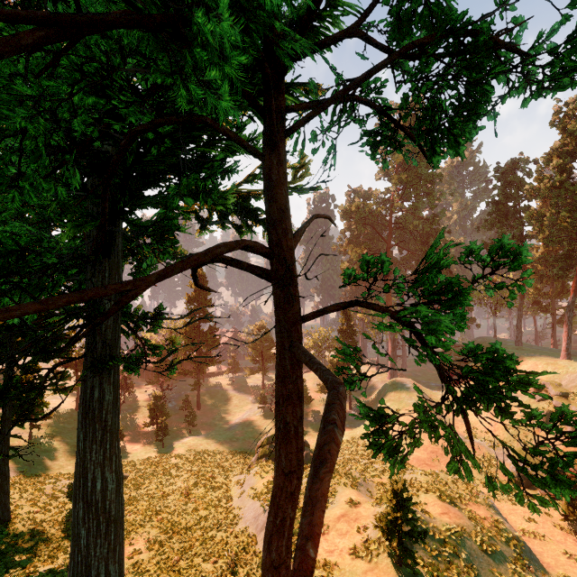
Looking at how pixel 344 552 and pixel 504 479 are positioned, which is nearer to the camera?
pixel 344 552

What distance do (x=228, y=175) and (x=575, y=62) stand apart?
848cm

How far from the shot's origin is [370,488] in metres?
18.7

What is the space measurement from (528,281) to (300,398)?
12.8 feet

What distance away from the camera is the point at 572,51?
342 centimetres

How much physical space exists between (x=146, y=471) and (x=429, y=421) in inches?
1288

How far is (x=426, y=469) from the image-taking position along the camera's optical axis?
2512 cm

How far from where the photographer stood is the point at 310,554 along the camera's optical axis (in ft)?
2.76

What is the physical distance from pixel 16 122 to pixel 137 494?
1153 inches

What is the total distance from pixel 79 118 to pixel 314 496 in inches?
158

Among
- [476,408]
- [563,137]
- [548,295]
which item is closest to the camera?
[476,408]

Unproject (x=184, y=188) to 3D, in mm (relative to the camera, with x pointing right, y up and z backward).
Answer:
(-1633, 1562, -4523)

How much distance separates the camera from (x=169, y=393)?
5494 centimetres

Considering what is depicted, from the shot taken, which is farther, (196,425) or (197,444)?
(196,425)

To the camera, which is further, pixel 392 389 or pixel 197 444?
pixel 392 389

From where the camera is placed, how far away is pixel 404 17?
4.05m

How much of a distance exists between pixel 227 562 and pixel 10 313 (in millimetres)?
17729

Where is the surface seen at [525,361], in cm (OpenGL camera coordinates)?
(2845, -883, -3469)

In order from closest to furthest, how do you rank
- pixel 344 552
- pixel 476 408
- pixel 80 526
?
pixel 476 408 < pixel 80 526 < pixel 344 552

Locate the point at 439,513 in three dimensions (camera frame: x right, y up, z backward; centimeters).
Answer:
(855, -1274, -1634)

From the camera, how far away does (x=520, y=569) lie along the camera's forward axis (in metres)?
14.4

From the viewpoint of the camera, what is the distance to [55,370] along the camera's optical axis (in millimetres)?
41219

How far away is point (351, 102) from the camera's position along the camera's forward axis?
5227 millimetres
